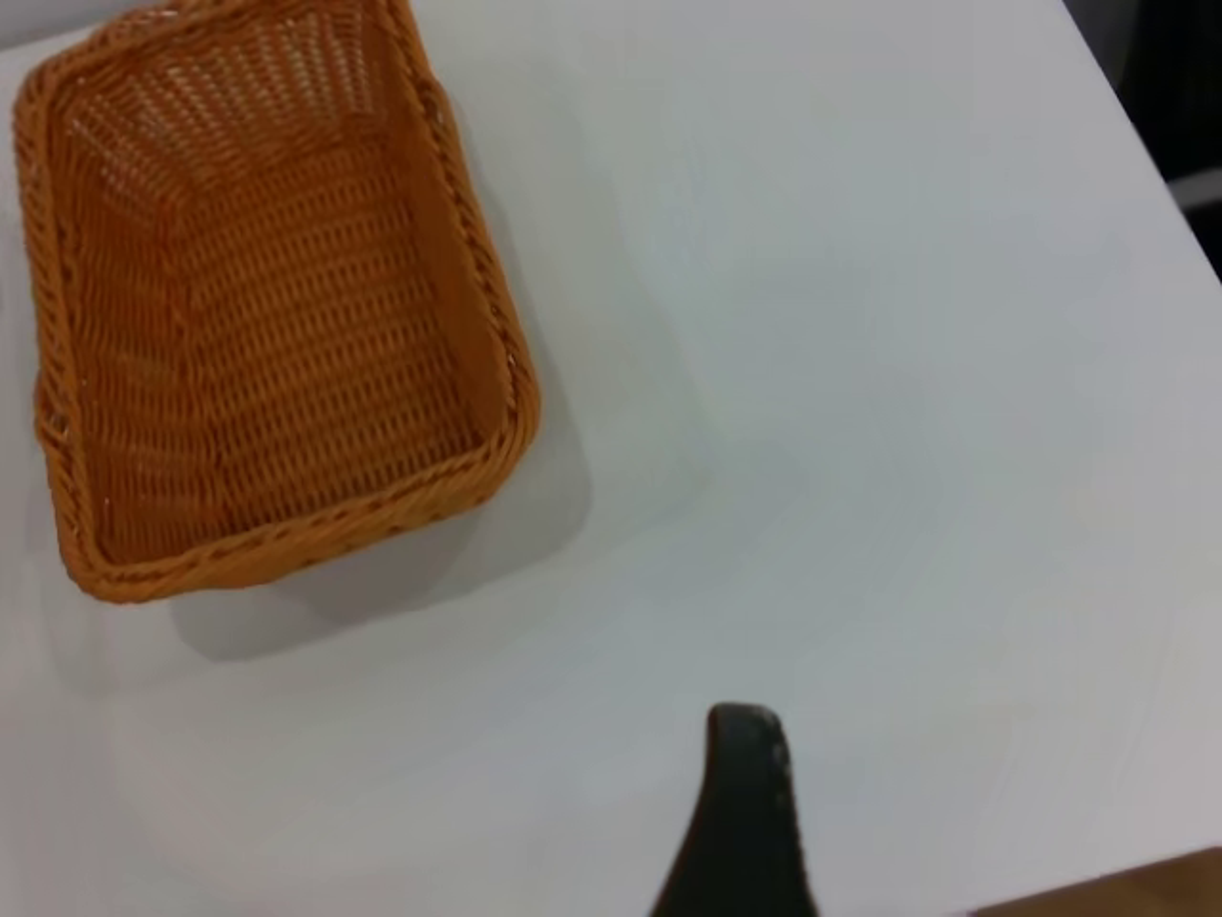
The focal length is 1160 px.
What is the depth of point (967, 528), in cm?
49.9
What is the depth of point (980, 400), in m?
0.522
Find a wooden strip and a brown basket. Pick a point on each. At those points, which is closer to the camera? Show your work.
Wooden strip: at (1125, 889), depth ≈ 43.6 cm
Brown basket: at (268, 325), depth ≈ 59.4 cm
Depths: 43.6 < 59.4
Answer: wooden strip
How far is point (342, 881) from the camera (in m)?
0.479
